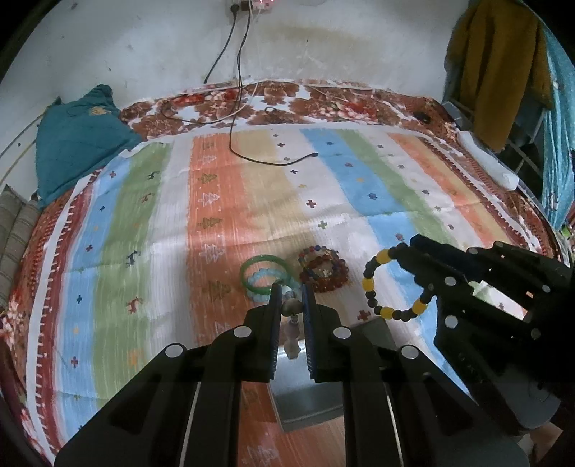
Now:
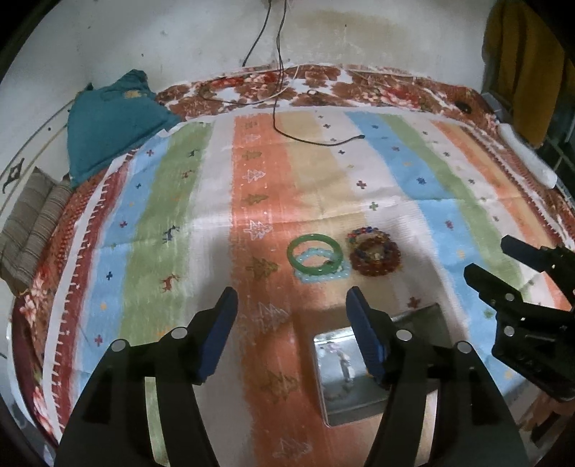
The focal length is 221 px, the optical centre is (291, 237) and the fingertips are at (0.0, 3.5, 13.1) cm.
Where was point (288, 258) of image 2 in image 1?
[241, 279]
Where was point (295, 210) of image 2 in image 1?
[247, 232]
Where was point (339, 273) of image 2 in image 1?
[289, 291]
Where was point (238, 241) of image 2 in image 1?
[194, 265]
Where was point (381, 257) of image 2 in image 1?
[329, 274]
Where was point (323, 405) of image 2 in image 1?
[277, 414]
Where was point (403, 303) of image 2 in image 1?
[353, 316]
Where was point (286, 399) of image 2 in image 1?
[247, 410]
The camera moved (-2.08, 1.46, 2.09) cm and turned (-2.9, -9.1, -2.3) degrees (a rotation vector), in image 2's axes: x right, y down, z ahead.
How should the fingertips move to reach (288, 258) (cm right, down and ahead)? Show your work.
In image 1: (241, 279)
Lens distortion: too large to triangulate
Depth by eye ≈ 29.9 cm
Right of the camera = (x − centre x) × depth ÷ focal length = (288 − 291) × 29.9 ÷ 221 = -0.4 cm
Down from the camera = (y − centre y) × depth ÷ focal length = (258 − 237) × 29.9 ÷ 221 = 2.8 cm
Offset = (right, down, depth) − fingertips = (-0.4, 2.8, 29.9) − (0.0, 3.5, 13.1) = (-0.4, -0.7, 16.8) cm
Would the fingertips close on that exact spot? no
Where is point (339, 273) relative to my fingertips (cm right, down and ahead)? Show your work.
In image 1: (289, 291)
Lens distortion: too large to triangulate
Depth by eye ≈ 28.6 cm
Right of the camera ≈ 6.4 cm
Down from the camera ≈ 4.8 cm
Offset = (right, down, depth) − fingertips = (6.4, 4.8, 28.6) − (0.0, 3.5, 13.1) = (6.4, 1.3, 15.5) cm
Would the fingertips close on that exact spot? no
